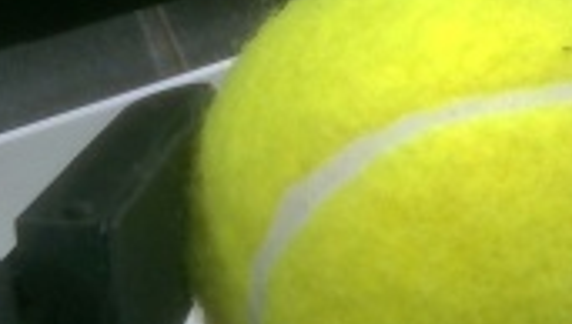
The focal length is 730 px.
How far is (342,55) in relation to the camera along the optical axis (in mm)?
74

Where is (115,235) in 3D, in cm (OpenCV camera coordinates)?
(-1.5, 0.6, 6.9)

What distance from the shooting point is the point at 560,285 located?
69mm

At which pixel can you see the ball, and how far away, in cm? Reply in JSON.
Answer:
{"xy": [466, 215], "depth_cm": 6.8}

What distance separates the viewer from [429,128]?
6.9 centimetres

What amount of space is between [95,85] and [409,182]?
1.361m

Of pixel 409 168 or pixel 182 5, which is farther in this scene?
pixel 182 5

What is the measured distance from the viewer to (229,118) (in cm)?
8.3

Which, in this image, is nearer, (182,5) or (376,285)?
(376,285)

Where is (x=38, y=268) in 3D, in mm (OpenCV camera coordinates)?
(-22, 9, 71)

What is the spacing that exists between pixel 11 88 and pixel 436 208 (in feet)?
4.671

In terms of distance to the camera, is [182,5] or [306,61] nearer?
[306,61]

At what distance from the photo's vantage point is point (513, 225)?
68 mm

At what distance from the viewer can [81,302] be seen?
7.1 centimetres

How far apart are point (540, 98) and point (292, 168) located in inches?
1.01

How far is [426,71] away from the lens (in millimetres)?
71

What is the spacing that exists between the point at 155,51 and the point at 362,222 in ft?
4.558

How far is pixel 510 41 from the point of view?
71mm
